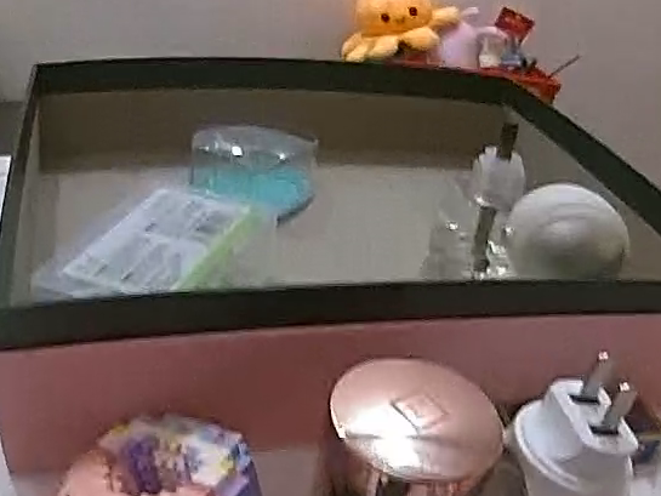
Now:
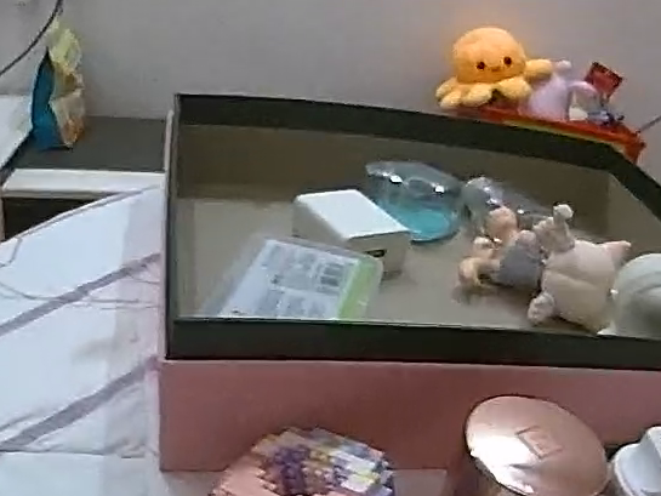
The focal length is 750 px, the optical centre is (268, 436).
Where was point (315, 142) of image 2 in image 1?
[191, 101]
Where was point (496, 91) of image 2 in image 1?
[402, 42]
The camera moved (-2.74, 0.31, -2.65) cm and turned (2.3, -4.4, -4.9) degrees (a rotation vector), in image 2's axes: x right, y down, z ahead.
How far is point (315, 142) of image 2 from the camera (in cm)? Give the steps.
Same point in image 1: (191, 101)
Lens distortion: too large to triangulate
Estimated depth ≈ 40.8 cm
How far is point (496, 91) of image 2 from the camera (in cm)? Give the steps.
Same point in image 1: (402, 42)
Lens distortion: too large to triangulate
Estimated depth ≈ 116.3 cm
